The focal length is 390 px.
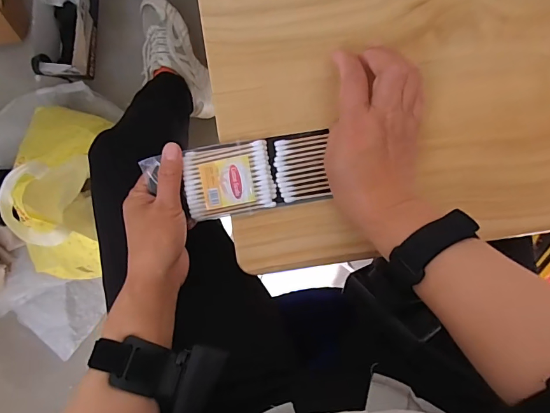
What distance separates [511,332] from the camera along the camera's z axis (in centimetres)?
23.3

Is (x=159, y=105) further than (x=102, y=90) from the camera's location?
No

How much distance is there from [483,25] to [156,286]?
0.35 metres

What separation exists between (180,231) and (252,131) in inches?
4.23

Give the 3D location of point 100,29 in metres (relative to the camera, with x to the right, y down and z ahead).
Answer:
(-0.385, -0.386, 0.828)

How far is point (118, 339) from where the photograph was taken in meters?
0.27

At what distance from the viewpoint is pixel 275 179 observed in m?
0.35

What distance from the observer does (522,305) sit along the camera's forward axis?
0.24m

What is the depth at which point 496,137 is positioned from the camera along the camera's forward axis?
0.37 metres

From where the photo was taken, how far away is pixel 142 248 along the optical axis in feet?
1.00

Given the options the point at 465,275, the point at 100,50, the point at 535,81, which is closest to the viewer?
the point at 465,275

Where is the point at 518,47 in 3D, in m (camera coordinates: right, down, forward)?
(0.208, -0.138, 0.374)

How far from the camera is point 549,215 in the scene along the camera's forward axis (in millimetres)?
379

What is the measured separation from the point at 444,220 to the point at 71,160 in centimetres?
49.3

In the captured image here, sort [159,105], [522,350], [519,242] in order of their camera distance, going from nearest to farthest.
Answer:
1. [522,350]
2. [519,242]
3. [159,105]

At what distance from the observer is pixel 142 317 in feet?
0.92

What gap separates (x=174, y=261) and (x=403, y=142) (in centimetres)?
20.4

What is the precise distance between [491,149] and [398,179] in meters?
0.11

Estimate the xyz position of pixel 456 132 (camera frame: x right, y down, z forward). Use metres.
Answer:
(0.154, -0.063, 0.364)

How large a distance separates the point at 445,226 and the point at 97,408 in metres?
0.27

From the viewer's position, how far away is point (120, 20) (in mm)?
825

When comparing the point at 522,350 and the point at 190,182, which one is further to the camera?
the point at 190,182

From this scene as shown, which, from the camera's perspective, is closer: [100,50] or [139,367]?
[139,367]
